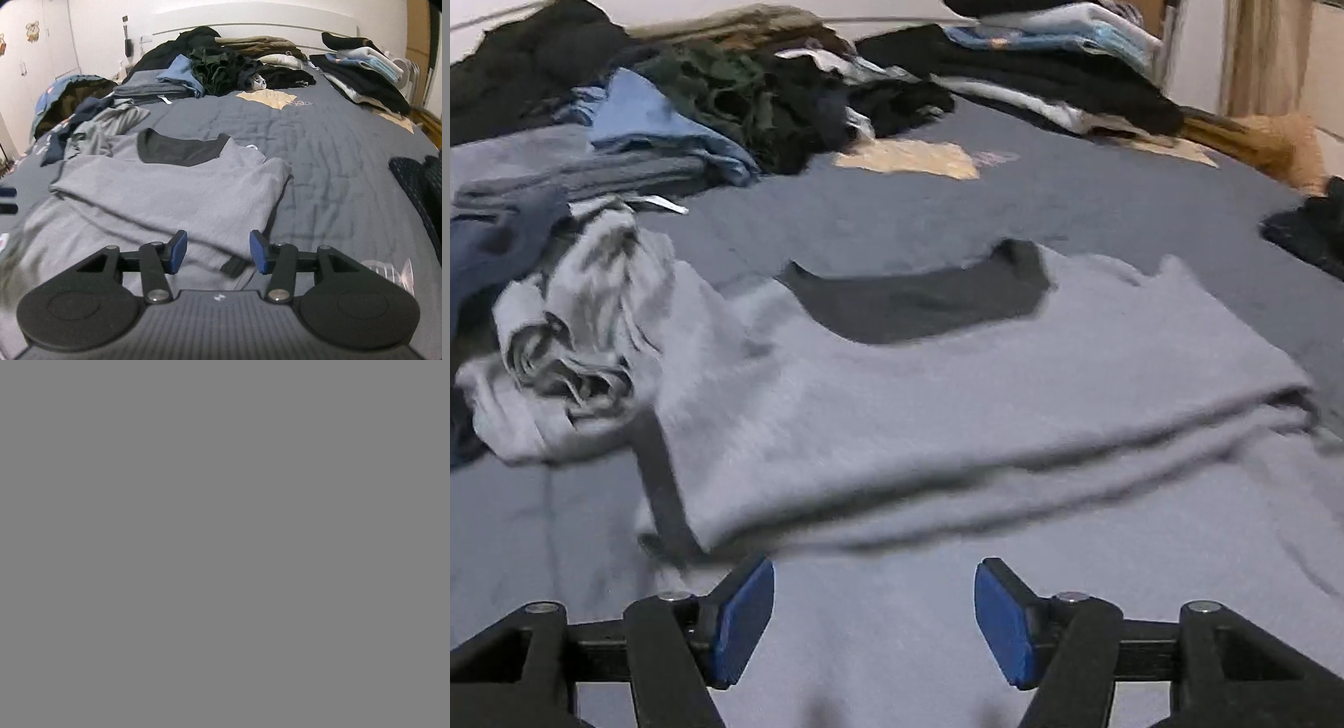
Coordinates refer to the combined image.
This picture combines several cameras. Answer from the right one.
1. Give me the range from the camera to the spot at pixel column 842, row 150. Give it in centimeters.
85.3 cm
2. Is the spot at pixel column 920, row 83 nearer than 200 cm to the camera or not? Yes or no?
Yes
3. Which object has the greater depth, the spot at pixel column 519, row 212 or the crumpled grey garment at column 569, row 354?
The spot at pixel column 519, row 212
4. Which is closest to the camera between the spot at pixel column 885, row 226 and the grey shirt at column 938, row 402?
The grey shirt at column 938, row 402
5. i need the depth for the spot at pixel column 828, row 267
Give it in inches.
20.6 in
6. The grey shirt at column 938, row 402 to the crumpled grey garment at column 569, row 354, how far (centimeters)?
22.5 cm
